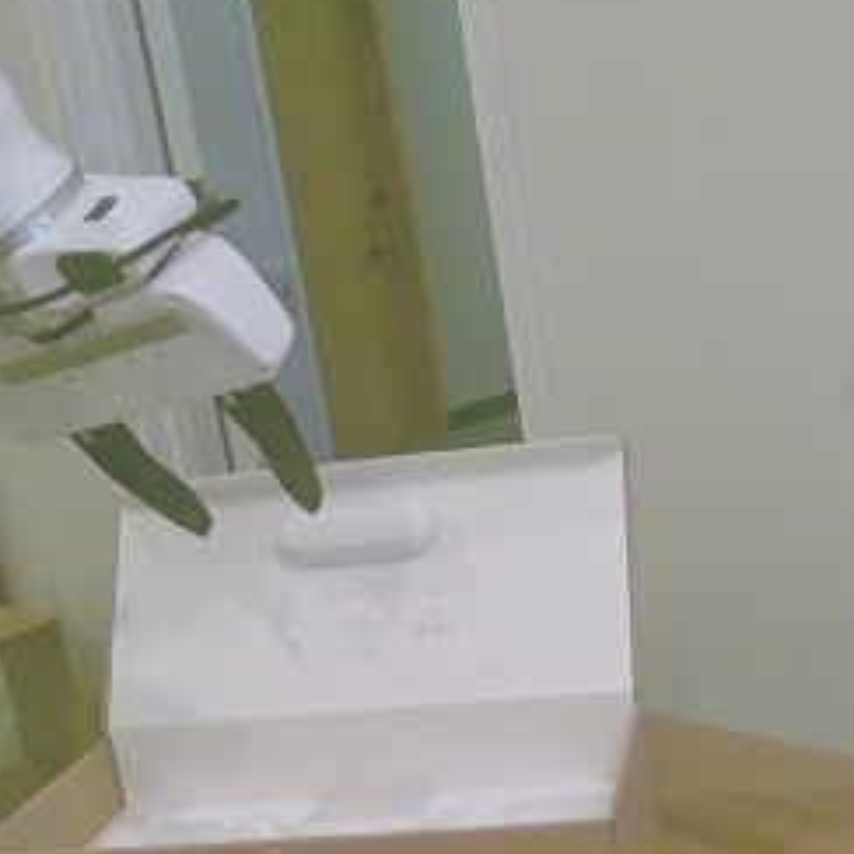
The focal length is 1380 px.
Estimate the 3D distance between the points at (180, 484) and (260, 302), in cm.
17.0
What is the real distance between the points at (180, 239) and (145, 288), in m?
0.032
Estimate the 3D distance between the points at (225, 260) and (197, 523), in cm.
20.0
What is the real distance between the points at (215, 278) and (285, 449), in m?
0.119
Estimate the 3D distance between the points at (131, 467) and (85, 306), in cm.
12.4
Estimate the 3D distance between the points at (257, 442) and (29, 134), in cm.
19.1
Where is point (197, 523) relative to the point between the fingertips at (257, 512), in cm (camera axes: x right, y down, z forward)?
-3.9, 0.6, 1.2
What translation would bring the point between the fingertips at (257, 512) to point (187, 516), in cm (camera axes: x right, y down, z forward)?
-4.3, 0.2, 0.6
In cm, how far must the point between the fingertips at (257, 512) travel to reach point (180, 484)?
5.0
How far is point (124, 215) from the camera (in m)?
0.665
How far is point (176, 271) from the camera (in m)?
0.668
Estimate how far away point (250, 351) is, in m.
0.696
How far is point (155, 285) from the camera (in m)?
0.670
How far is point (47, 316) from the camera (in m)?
0.696
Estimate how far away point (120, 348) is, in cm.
71.8
